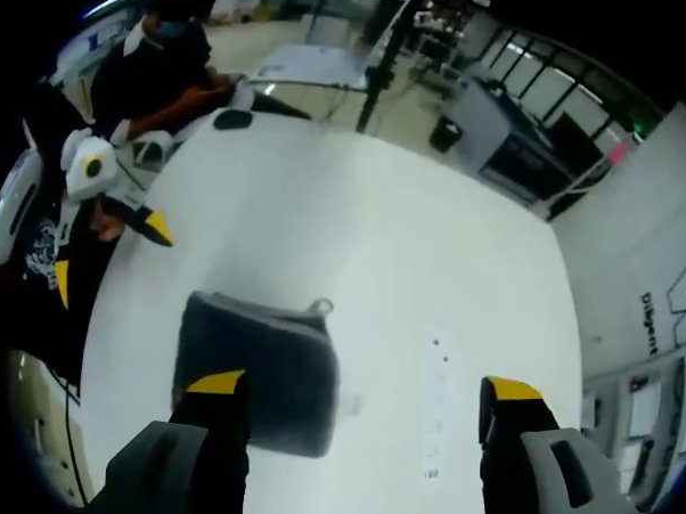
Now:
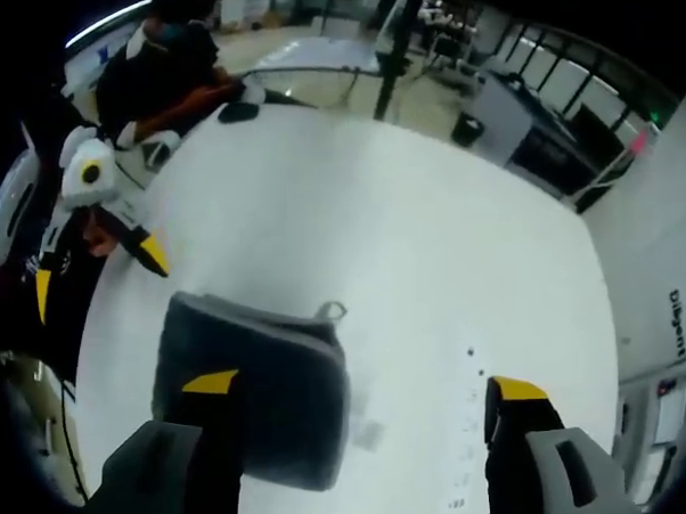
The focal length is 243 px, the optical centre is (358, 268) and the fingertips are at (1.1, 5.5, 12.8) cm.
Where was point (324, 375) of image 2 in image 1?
[320, 359]
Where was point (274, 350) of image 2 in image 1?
[279, 338]
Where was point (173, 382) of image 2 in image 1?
[191, 371]
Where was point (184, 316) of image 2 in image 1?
[201, 311]
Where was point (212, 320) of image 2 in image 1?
[226, 314]
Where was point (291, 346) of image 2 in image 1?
[293, 335]
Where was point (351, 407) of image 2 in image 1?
[341, 386]
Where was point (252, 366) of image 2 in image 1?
[260, 353]
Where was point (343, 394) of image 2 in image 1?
[335, 376]
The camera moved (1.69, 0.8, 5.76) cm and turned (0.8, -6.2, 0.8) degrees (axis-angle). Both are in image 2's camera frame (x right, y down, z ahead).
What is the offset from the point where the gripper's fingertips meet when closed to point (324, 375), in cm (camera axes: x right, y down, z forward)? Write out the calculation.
In image 1: (320, 359)
Lens distortion: small
Without the rotation = (320, 359) rotated by (-0.8, 6.2, -0.8) degrees = (348, 362)
Parallax in x = 348 - 324 = 24 px
Pixels from centre = 348 - 358 = -10 px
Depth = (focal length × move right - pixels from centre × move ahead) / parallax = (243 × 1.69 - (-10) × 5.76) / 24 = (410.67 - (-57.6)) / 24 = 468.27 / 24 = 19.5 cm
Right of the camera ≈ -3.0 cm
Down from the camera ≈ 9.3 cm
Offset = (right, down, depth) - fingertips = (-3.0, 9.3, 19.5) - (1.1, 5.5, 12.8) = (-4.1, 3.8, 6.7) cm
Between the fingers? no
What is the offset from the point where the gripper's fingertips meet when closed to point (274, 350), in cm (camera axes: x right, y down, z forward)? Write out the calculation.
In image 1: (279, 338)
Lens distortion: small
Without the rotation = (279, 338) rotated by (-0.8, 6.2, -0.8) degrees = (308, 341)
Parallax in x = 308 - 274 = 34 px
Pixels from centre = 308 - 358 = -50 px
Depth = (focal length × move right - pixels from centre × move ahead) / parallax = (243 × 1.69 - (-50) × 5.76) / 34 = (410.67 - (-288)) / 34 = 698.67 / 34 = 20.5 cm
Right of the camera ≈ -7.8 cm
Down from the camera ≈ 7.6 cm
Offset = (right, down, depth) - fingertips = (-7.8, 7.6, 20.5) - (1.1, 5.5, 12.8) = (-8.9, 2.1, 7.7) cm
Between the fingers? no
